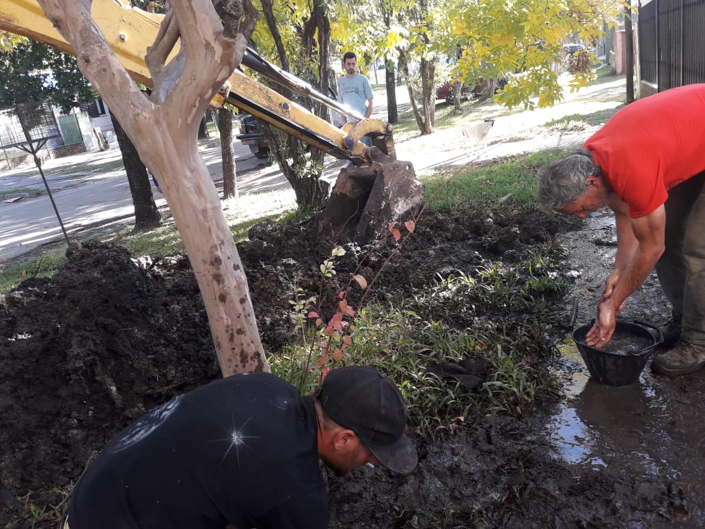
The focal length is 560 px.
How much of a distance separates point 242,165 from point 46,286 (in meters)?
12.2

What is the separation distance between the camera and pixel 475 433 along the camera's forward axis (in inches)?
124

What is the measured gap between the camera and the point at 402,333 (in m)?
4.11

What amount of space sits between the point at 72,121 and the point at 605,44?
29836 mm

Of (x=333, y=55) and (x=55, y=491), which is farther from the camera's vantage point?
(x=333, y=55)

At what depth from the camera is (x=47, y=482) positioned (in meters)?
3.00

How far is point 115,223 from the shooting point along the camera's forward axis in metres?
10.4

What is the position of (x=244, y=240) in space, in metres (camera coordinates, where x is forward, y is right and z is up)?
(6.19, -1.19, 0.26)

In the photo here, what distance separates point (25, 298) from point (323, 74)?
198 inches

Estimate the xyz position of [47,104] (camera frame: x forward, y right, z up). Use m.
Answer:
(11.00, -5.98, 3.13)

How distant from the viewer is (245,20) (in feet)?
8.91

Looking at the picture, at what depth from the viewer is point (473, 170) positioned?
945cm

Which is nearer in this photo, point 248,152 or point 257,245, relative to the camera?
point 257,245

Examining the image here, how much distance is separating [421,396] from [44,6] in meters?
2.86

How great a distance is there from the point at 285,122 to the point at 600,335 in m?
3.52

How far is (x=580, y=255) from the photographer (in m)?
5.28

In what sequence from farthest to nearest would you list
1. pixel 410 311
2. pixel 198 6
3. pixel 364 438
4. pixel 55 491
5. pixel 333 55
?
pixel 333 55 → pixel 410 311 → pixel 55 491 → pixel 198 6 → pixel 364 438

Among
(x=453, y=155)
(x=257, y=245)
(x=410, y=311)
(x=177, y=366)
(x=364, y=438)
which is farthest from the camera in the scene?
(x=453, y=155)

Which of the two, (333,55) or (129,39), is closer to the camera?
(129,39)

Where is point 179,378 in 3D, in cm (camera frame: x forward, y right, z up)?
(369, -114, -75)

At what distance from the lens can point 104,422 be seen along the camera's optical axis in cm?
338

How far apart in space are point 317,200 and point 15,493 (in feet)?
18.6

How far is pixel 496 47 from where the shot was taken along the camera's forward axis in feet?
19.4
